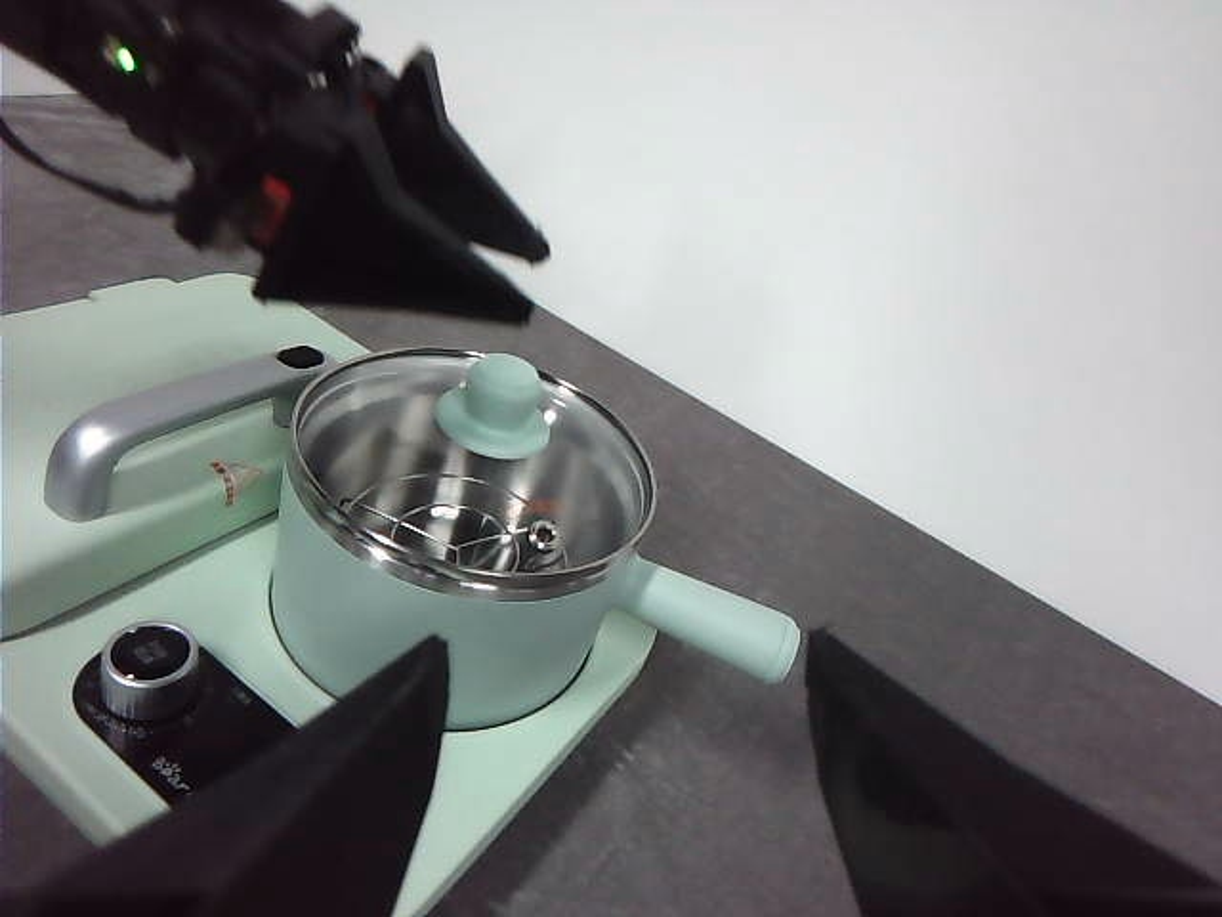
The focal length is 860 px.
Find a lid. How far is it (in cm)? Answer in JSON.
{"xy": [461, 469], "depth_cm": 43.0}
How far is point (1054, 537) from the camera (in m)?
0.682
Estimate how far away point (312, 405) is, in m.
0.372
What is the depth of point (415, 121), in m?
0.310
